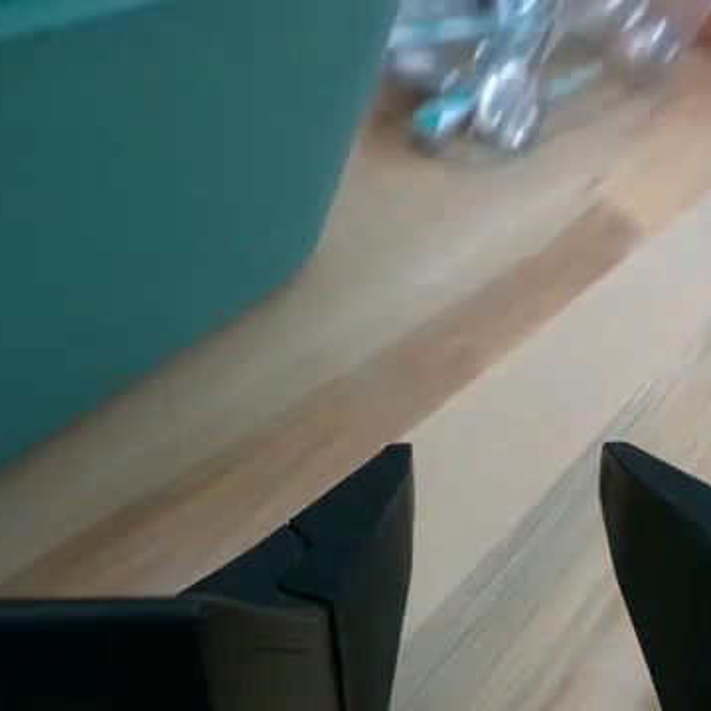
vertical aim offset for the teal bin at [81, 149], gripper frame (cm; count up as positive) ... 5
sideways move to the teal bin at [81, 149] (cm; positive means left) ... 7
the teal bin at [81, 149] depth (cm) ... 11
